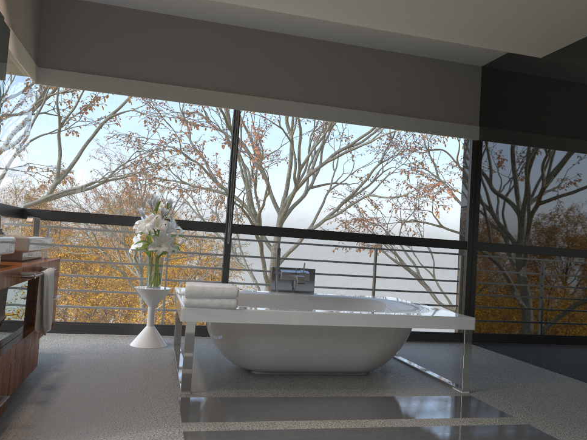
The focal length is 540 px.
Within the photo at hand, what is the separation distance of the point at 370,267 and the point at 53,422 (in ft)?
17.0

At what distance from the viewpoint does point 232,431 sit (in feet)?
8.47

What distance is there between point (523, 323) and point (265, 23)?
3.68m

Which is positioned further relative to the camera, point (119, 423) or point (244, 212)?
point (244, 212)

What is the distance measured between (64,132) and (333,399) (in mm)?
5383

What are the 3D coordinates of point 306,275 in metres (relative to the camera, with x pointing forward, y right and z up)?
(4.71, 0.12, -0.48)

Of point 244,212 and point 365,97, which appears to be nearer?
point 365,97

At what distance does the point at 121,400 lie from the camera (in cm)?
295

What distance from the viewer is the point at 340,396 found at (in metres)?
3.34

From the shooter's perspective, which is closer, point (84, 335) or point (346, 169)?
point (84, 335)

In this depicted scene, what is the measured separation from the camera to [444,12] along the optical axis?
4156 mm

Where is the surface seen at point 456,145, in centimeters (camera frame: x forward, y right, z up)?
(821, 248, 113)

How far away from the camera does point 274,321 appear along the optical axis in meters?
3.30

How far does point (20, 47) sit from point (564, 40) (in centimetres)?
441

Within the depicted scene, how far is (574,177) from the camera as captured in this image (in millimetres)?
4438

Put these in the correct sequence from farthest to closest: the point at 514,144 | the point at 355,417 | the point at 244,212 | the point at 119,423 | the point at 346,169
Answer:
the point at 244,212, the point at 346,169, the point at 514,144, the point at 355,417, the point at 119,423

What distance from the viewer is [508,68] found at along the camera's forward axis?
5.41m

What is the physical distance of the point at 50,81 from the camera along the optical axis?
4.77 metres

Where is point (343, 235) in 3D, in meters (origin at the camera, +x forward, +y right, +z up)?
(5.45, 0.50, -0.15)

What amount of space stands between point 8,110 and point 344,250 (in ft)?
43.4

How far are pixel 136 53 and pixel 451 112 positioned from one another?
327cm

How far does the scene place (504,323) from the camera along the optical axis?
5.18 metres

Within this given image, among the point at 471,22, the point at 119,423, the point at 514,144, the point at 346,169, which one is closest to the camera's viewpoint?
the point at 119,423
